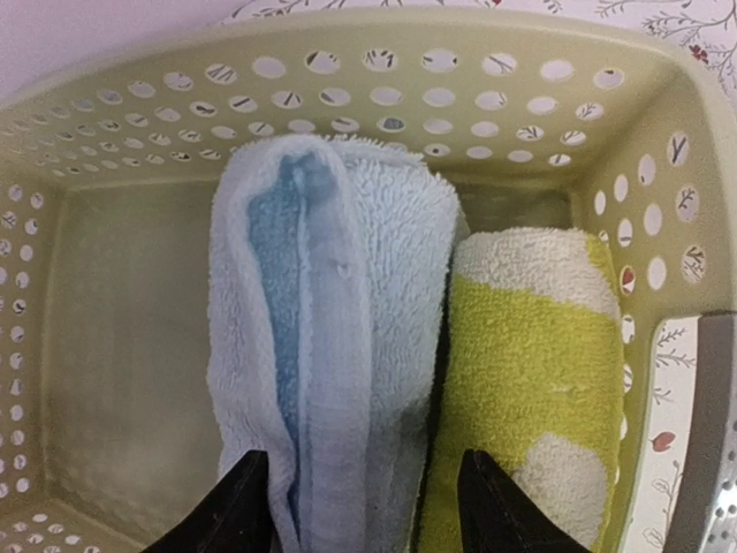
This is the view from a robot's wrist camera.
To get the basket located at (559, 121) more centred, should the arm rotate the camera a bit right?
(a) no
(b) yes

(b) yes

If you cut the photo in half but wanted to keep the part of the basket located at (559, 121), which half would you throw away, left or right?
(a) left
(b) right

(a) left

